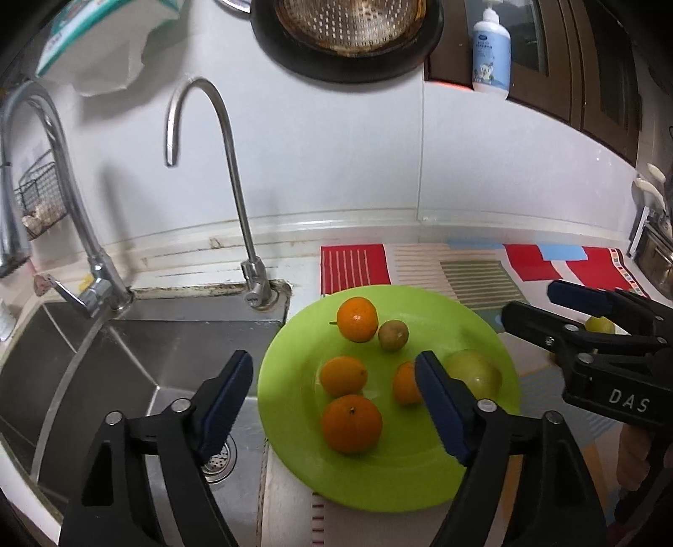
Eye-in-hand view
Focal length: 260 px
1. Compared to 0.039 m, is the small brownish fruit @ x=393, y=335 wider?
nope
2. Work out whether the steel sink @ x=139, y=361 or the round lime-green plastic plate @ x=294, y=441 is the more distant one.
steel sink
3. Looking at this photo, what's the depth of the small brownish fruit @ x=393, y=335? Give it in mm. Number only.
217
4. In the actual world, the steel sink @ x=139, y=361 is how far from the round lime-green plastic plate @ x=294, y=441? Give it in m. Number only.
0.246
